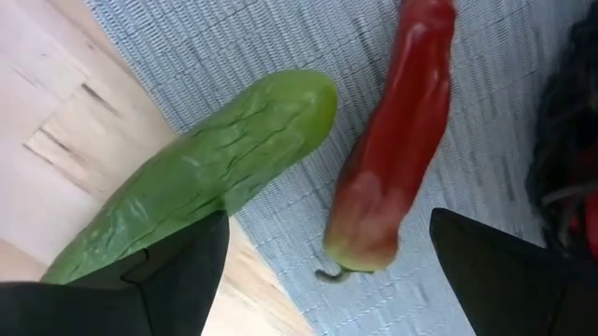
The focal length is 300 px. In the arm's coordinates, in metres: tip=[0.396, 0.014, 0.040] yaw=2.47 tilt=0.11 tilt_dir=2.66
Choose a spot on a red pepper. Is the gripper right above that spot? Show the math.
Red pepper: at (397, 140)
Going straight down, the gripper lands at: (312, 180)
Offset right in the image ≈ 0.032 m
Offset up in the image ≈ 0.026 m
Image right, in the arm's axes = (cos(yaw), sin(yaw)) = (cos(2.47), sin(2.47)) = (-0.783, 0.622)
Image up, in the arm's axes = (-sin(yaw), cos(yaw)) = (-0.622, -0.783)
Move = offset right · image right + offset up · image up = 0.032 · (-0.783, 0.622) + 0.026 · (-0.622, -0.783) = (-0.041, 0.000) m
New position = tip + move = (0.396, 0.014) + (-0.041, 0.000) = (0.355, 0.014) m
Distance to move = √((-0.041)² + 0.000²) = 0.041 m
Lined up (within 0.02 m)? 0.041 ≥ 0.02, so no
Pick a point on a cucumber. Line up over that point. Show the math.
Cucumber: at (202, 173)
Going straight down, the gripper lands at: (312, 180)
Offset right in the image ≈ -0.044 m
Offset up in the image ≈ 0.019 m
Image right, in the arm's axes = (cos(yaw), sin(yaw)) = (cos(2.47), sin(2.47)) = (-0.783, 0.622)
Image up, in the arm's axes = (-sin(yaw), cos(yaw)) = (-0.622, -0.783)
Move = offset right · image right + offset up · image up = -0.044 · (-0.783, 0.622) + 0.019 · (-0.622, -0.783) = (0.023, -0.042) m
New position = tip + move = (0.396, 0.014) + (0.023, -0.042) = (0.419, -0.028) m
Distance to move = √(0.023² + (-0.042)²) = 0.048 m
Lined up before the move (within 0.02 m)? 0.048 ≥ 0.02, so no
